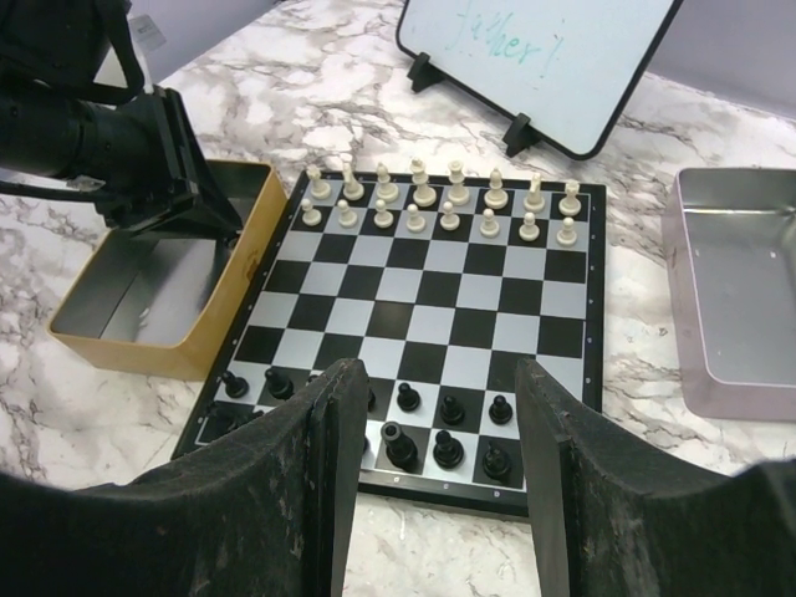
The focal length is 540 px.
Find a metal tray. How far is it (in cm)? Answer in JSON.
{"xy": [786, 345], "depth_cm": 38.5}
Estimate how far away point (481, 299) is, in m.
0.410
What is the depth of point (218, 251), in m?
0.479
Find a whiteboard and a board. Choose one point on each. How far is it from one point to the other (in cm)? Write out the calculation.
Whiteboard: at (549, 56), depth ≈ 48.3 cm
Board: at (438, 304), depth ≈ 41.1 cm
Gap across the image ≈ 24.2 cm
Depth gap = 48.3 - 41.1 = 7.2 cm
Straight-line distance = √(gap across the image² + depth gap²) = √(24.2² + 7.2²) = 25.2 cm
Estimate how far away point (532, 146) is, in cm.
52.7
